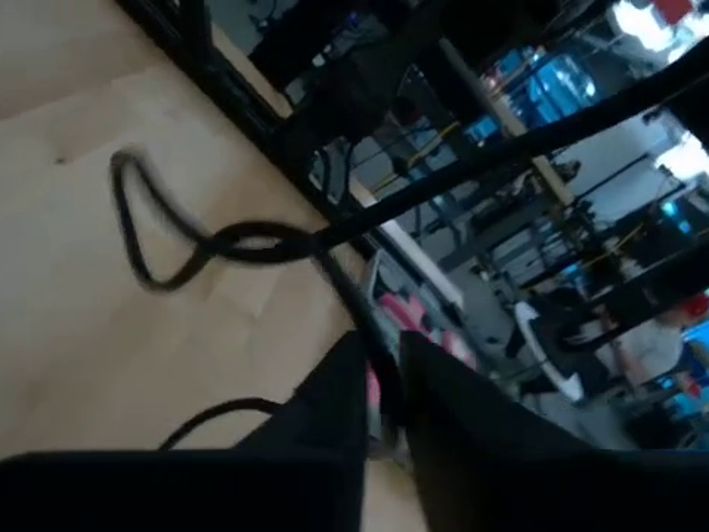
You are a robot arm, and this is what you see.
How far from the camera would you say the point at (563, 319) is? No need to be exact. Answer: 173 centimeters.
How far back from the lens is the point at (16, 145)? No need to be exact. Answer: 29 centimeters.
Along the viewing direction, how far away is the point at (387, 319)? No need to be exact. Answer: 50 centimeters.
